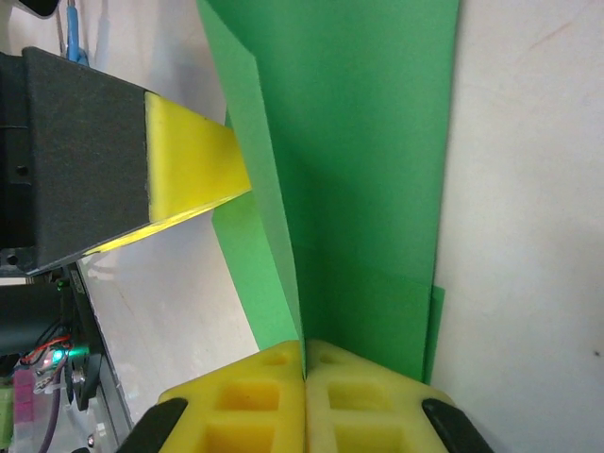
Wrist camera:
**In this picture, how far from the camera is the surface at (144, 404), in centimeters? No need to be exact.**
21

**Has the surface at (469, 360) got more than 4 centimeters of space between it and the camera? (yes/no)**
Yes.

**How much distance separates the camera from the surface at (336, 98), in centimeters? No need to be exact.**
10

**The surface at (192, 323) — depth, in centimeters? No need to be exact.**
17

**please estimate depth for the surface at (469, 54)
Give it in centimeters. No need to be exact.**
7

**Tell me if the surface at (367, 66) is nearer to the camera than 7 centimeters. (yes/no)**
No.

